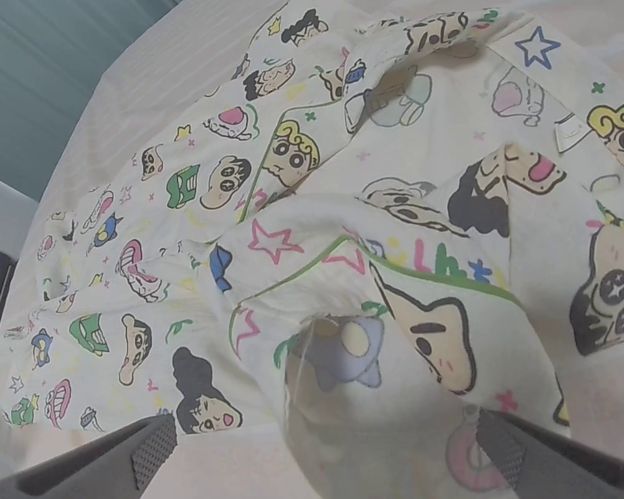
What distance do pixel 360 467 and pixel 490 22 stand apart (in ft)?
0.797

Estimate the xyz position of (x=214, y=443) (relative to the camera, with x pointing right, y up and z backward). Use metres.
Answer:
(-0.052, -0.103, -0.152)

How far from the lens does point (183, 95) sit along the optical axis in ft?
1.335

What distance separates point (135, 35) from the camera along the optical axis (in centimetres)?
126.0

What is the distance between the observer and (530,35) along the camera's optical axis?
143 mm

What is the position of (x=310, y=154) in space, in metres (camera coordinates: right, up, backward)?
(-0.001, 0.061, -0.204)

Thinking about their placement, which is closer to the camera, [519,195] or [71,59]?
[519,195]

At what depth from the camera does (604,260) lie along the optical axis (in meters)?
0.081

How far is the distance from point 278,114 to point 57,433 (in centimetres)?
35.5

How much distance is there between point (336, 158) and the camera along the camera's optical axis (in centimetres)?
20.5

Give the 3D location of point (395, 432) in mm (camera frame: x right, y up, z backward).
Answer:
(33, -73, -116)

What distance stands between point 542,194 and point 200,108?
0.314 metres

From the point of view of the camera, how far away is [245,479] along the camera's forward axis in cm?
13.6

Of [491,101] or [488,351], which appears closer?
[488,351]

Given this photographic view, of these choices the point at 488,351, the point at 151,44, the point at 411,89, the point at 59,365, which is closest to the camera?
the point at 488,351

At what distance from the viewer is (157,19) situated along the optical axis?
1224 millimetres

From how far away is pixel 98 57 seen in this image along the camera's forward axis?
1.304m

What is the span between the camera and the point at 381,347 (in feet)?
0.390

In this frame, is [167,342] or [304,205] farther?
[167,342]

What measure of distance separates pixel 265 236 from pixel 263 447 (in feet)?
0.335

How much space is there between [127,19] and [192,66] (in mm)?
1260

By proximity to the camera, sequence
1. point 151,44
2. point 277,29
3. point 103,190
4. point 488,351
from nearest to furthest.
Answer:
point 488,351
point 277,29
point 103,190
point 151,44

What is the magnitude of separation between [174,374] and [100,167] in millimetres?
453
